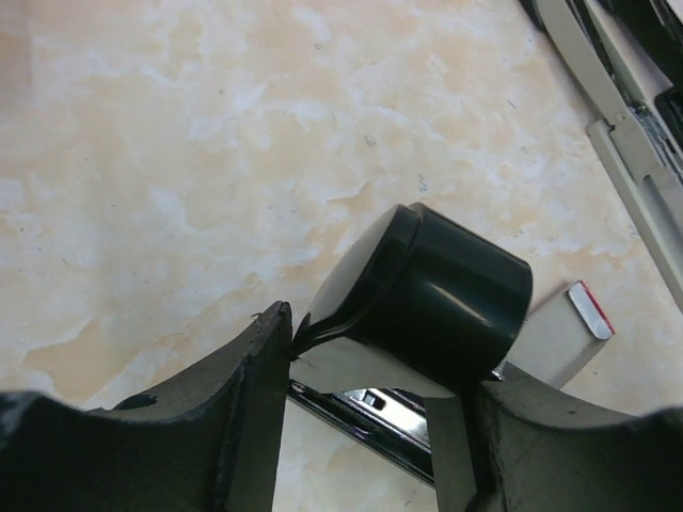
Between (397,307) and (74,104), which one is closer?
(397,307)

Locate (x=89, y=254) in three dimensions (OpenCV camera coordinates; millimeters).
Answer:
(-112, -1, 207)

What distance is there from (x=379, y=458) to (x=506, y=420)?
174mm

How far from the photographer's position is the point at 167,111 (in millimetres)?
230

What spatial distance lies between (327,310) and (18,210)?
16.4cm

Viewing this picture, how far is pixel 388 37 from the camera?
0.277m

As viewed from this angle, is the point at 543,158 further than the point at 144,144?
Yes

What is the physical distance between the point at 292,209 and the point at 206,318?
0.068 metres

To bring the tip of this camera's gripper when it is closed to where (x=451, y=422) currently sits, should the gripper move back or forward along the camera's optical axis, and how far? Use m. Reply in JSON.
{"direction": "back", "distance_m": 0.052}

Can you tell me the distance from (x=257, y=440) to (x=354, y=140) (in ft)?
0.632

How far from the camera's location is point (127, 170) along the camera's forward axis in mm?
219

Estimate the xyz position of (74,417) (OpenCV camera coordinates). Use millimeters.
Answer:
(-23, 14, 40)

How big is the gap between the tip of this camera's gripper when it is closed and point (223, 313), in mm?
90

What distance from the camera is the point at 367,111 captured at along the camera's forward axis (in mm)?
262

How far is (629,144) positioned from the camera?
0.290 m

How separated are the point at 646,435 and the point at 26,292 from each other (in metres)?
0.225

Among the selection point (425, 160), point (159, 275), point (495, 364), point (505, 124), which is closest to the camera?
point (495, 364)

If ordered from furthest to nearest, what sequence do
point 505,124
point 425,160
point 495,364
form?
point 505,124
point 425,160
point 495,364

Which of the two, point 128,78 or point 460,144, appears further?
point 460,144

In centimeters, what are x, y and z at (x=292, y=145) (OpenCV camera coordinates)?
(-2.5, -5.8, 24.5)

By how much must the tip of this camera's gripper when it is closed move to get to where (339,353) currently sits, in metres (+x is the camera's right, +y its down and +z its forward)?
(-0.005, 0.006, -0.031)

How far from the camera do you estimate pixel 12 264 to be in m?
0.198

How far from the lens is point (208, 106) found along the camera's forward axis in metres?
0.236

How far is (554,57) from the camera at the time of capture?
1.026 feet

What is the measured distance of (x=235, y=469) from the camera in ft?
0.255

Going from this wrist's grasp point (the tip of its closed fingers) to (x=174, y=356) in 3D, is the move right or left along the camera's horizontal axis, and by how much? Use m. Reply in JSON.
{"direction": "left", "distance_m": 0.079}
